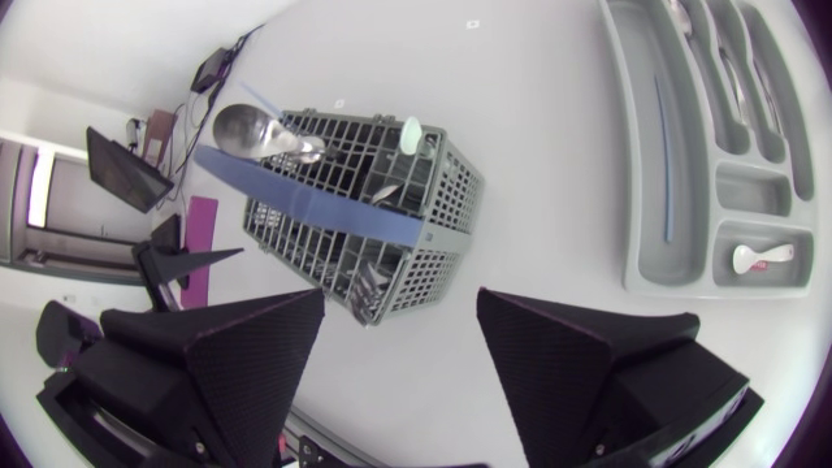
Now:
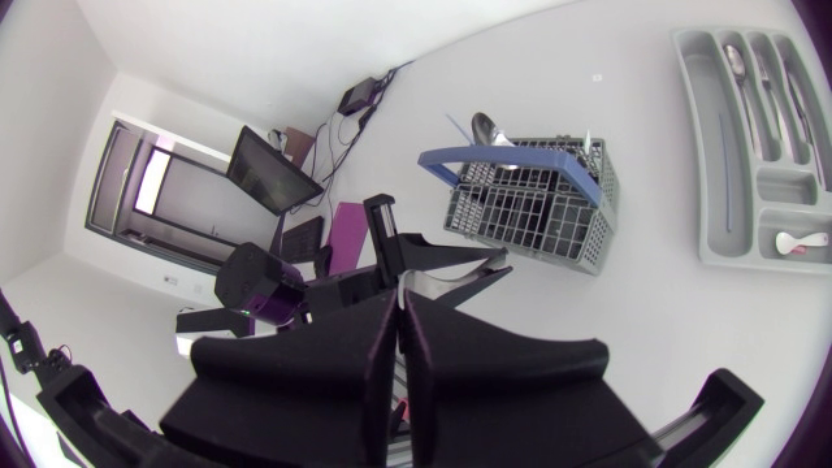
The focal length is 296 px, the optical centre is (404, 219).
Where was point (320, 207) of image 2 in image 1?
[176, 202]
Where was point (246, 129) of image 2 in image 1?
[92, 132]
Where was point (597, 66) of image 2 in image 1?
[477, 13]
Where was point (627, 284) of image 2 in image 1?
hidden
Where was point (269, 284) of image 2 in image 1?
moved
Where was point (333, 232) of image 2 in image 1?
[188, 231]
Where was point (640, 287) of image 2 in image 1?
hidden
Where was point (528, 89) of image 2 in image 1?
[381, 45]
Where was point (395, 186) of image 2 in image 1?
hidden
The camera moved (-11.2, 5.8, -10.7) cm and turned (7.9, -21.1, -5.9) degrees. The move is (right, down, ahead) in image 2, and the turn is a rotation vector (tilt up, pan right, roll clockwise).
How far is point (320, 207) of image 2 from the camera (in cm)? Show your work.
In image 1: (176, 202)
Lens distortion: too large to triangulate
Depth ~ 119.9 cm
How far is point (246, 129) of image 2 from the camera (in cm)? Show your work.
In image 1: (92, 132)
Lens distortion: too large to triangulate
Depth ~ 87.5 cm
